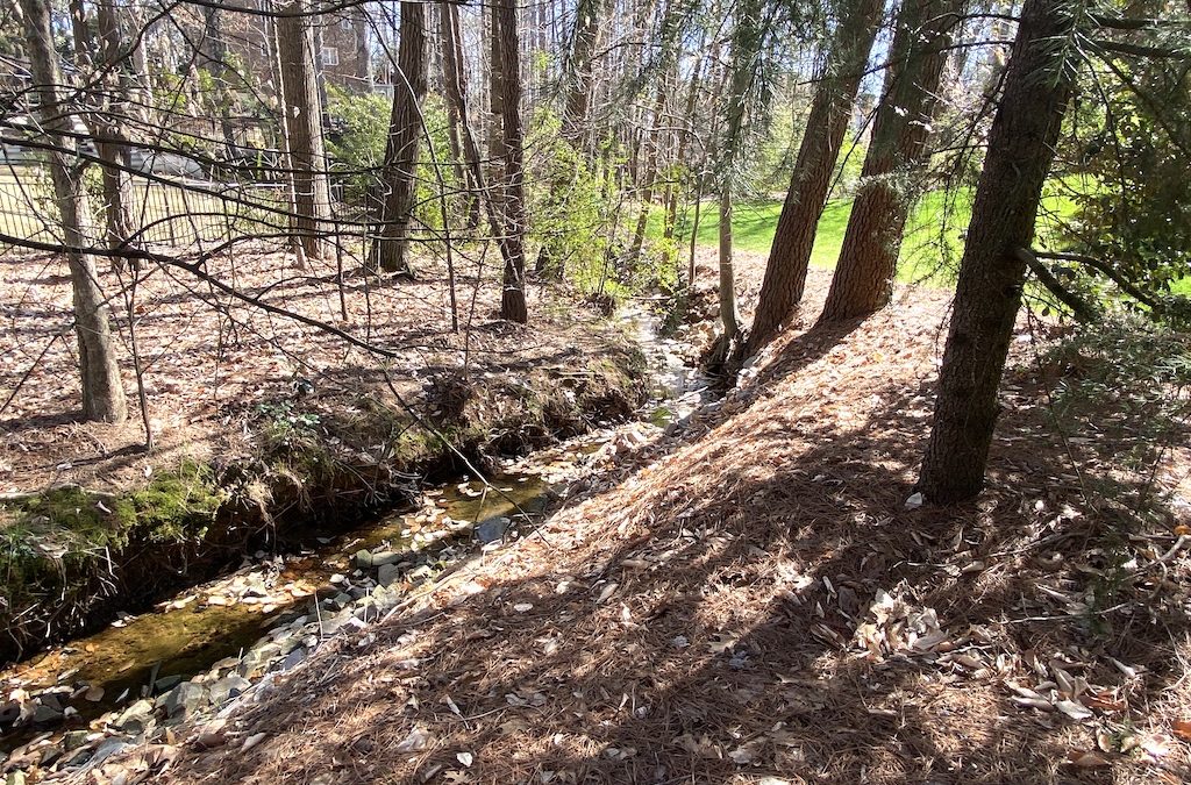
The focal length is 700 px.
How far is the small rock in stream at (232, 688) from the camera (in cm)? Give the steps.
Edges: (208, 698), (247, 679)
Physical size ~ 25.3 cm
Size in pixels = sqrt((247 - 208)**2 + (698 - 679)**2) = 43 px
Depth = focal length * physical size / size in pixels = 700 * 25.3 / 43 = 411.9 cm
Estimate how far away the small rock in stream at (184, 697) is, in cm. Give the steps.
Edges: (163, 702), (206, 692)
Physical size ~ 25.9 cm
Size in pixels = sqrt((206 - 163)**2 + (702 - 692)**2) = 44 px
Depth = focal length * physical size / size in pixels = 700 * 25.9 / 44 = 412.0 cm
